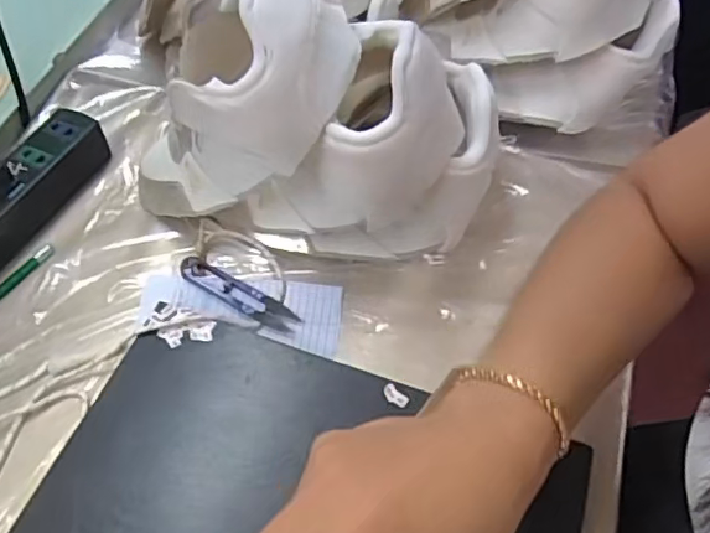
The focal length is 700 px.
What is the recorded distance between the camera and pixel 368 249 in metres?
0.520

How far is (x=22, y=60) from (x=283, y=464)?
45.71 inches

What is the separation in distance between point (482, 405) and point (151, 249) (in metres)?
0.324

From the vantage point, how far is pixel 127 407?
43.4cm

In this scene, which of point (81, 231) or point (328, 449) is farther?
point (81, 231)

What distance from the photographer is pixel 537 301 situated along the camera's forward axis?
1.185 feet

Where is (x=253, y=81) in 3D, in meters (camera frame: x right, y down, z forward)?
(-0.061, -0.112, 0.417)

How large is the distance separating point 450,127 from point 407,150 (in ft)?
0.159

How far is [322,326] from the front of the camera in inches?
19.54

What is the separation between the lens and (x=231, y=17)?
0.494 m

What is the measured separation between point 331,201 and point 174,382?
16.0 centimetres

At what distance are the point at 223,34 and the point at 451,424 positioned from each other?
13.30 inches

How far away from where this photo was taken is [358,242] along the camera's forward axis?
515 millimetres

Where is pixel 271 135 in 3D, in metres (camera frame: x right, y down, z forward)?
(-0.052, -0.082, 0.432)

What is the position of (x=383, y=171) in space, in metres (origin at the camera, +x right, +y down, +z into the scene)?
(0.019, -0.062, 0.459)

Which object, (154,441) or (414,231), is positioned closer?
(154,441)

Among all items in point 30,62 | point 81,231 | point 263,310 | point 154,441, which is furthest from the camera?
point 30,62

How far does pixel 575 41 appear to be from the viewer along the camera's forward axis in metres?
0.548

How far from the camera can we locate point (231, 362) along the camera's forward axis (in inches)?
17.94

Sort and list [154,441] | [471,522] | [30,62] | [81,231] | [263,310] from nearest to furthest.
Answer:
[471,522]
[154,441]
[263,310]
[81,231]
[30,62]

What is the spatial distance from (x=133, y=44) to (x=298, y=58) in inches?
12.82

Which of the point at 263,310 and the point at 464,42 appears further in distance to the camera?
the point at 464,42

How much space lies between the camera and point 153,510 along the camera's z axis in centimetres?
40.3
